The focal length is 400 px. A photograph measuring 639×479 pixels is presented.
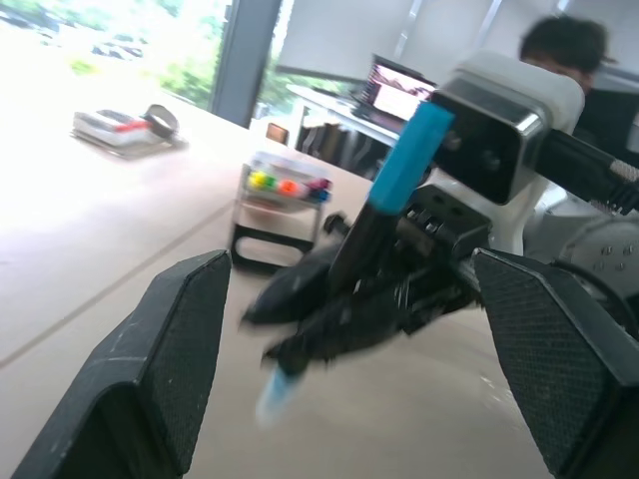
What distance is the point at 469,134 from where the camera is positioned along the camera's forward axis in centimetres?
13.7

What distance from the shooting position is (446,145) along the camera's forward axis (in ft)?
0.48

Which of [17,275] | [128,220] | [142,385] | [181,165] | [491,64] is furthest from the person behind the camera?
[181,165]

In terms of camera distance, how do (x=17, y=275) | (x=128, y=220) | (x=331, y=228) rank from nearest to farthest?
(x=331, y=228) < (x=17, y=275) < (x=128, y=220)

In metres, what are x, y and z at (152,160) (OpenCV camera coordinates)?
(-0.207, -0.103, 0.486)

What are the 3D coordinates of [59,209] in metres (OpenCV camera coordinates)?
(-0.227, -0.030, 0.341)

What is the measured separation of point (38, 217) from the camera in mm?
323

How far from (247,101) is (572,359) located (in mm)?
1201

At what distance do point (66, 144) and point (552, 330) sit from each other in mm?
518

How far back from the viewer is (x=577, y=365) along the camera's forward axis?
6.3 cm

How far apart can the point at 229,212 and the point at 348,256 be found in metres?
0.31

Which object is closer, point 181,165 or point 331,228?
point 331,228

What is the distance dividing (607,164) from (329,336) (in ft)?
0.36

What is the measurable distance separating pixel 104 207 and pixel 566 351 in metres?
0.39

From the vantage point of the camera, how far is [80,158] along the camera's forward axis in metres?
0.43

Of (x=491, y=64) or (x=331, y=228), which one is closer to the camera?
(x=491, y=64)

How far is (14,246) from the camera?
286 mm

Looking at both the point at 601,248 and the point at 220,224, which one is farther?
the point at 220,224

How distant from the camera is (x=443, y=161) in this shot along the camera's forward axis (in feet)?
0.50

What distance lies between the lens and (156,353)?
60 millimetres

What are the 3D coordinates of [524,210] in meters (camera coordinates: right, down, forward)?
(0.100, -0.016, 0.191)

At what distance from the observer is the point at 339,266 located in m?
0.15

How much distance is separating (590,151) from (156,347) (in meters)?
0.14
